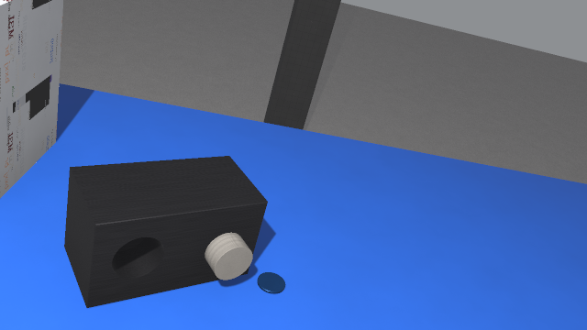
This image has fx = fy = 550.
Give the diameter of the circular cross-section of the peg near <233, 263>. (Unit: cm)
2.7 centimeters
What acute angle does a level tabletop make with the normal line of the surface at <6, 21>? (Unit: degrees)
0°
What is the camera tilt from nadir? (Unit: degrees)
62°
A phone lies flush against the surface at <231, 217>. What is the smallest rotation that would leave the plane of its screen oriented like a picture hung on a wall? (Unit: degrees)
0°
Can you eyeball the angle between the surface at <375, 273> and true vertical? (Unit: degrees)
90°
